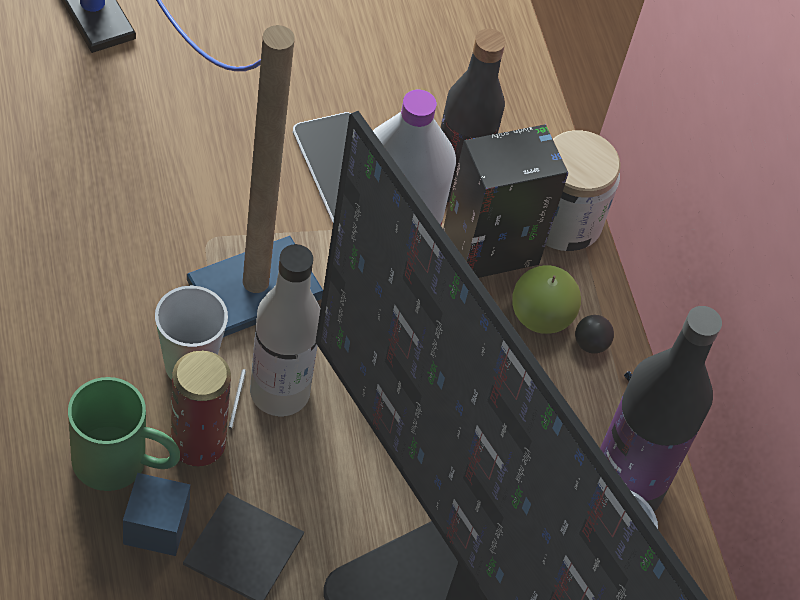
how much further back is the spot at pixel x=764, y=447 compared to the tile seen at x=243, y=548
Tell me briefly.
by 0.55 meters
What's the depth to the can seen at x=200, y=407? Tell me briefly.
About 1.64 meters from the camera.
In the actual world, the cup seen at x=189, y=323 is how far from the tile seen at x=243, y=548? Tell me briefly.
0.24 meters
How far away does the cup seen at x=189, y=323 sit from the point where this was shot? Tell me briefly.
1.79 meters or so.
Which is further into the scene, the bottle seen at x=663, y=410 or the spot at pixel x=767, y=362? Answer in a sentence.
I'd go with the spot at pixel x=767, y=362.
